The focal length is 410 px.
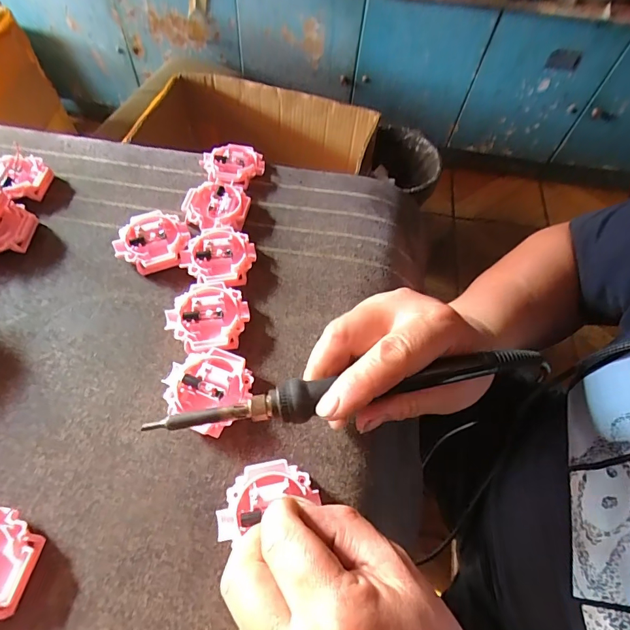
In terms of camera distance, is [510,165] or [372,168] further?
[510,165]

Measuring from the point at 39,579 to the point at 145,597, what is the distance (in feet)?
0.182

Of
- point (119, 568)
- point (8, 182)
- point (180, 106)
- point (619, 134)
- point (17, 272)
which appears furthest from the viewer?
point (619, 134)

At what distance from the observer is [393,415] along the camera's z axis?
22.0cm

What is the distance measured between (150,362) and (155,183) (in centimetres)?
17.5

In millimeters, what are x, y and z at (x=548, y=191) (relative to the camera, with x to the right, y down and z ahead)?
(813, -429, 1419)

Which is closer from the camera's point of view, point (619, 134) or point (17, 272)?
point (17, 272)

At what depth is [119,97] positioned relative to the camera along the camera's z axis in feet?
4.384

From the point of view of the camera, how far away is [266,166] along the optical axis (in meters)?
0.378

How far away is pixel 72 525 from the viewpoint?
22.4 cm

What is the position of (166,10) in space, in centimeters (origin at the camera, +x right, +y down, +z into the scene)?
(-39.4, -80.7, 108.0)

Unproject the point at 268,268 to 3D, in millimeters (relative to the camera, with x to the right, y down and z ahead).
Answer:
(-36, -37, 320)

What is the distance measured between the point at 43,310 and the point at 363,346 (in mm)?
234

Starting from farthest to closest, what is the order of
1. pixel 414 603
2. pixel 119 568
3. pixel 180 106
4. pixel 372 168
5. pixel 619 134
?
pixel 619 134
pixel 372 168
pixel 180 106
pixel 119 568
pixel 414 603

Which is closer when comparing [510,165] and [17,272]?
[17,272]

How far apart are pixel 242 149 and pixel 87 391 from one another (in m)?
0.246

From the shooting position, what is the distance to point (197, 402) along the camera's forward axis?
0.252 metres

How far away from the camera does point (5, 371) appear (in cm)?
26.7

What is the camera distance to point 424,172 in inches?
44.31

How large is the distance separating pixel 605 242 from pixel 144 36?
4.324 feet

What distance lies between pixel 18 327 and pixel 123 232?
0.323 feet

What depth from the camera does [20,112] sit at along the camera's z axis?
98.6cm

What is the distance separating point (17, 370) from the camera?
0.269m
